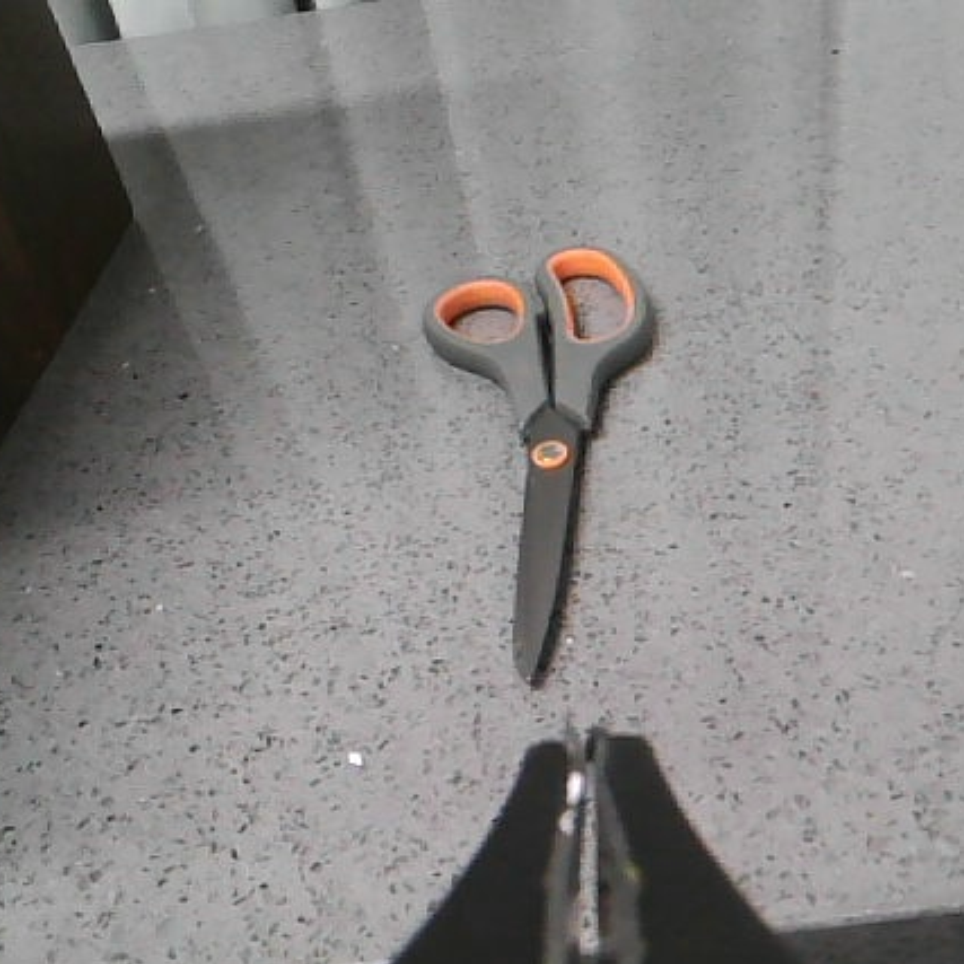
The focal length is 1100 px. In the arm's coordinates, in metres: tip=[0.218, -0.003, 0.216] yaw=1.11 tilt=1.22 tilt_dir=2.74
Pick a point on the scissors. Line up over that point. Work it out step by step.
Scissors: at (551, 366)
Going straight down, the gripper lands: below the picture
Gap right in the picture: about -0.026 m
Gap up in the picture: about 0.242 m
Picture right, in the arm's axes = (cos(yaw), sin(yaw)) = (cos(1.11), sin(1.11)) = (0.445, 0.896)
Picture up, in the arm's axes = (-sin(yaw), cos(yaw)) = (-0.896, 0.445)
Move = gap right * picture right + gap up * picture up = -0.026 * (0.445, 0.896) + 0.242 * (-0.896, 0.445) = (-0.228, 0.084) m
Goal = tip + move = (0.218, -0.003) + (-0.228, 0.084) = (-0.010, 0.081) m
Distance to move = sqrt((-0.228)^2 + 0.084^2) = 0.243 m
Already lined up (within 0.02 m)? 0.243 >= 0.02, so no
